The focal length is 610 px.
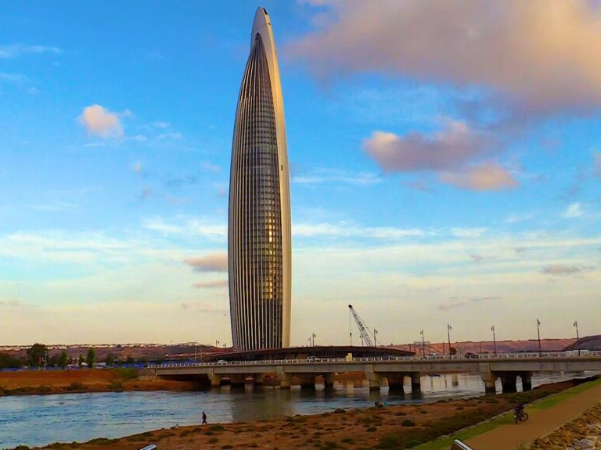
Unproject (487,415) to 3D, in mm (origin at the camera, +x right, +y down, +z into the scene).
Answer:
(15590, 15929, 51318)

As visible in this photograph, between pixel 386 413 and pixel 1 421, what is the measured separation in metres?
49.0

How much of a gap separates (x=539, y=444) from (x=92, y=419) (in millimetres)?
61791

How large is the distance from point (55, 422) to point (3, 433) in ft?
36.5

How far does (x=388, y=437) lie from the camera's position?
134 feet

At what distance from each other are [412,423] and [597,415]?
14412 millimetres

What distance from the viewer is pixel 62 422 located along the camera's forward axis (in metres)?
73.4

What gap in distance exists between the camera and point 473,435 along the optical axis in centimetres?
3414

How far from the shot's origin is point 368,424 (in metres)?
51.7

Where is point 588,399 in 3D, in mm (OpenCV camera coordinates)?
(23643, 14389, 50620)

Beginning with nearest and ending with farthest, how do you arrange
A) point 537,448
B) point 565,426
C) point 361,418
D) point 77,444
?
point 537,448, point 565,426, point 77,444, point 361,418

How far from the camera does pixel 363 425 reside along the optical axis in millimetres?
51579

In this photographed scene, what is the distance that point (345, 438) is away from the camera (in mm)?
42484

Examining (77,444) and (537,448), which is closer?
(537,448)

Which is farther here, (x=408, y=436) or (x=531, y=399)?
(x=531, y=399)

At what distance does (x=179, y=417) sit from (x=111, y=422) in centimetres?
852

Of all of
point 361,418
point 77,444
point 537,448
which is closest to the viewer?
point 537,448

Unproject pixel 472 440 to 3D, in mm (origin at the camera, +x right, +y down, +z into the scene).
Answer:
(8898, 11177, 31816)

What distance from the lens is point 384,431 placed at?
151 ft

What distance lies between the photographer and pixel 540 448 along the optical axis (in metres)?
29.1

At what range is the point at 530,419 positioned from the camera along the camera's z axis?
40.4m

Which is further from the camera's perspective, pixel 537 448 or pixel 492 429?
pixel 492 429

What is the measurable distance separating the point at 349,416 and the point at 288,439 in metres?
17.8
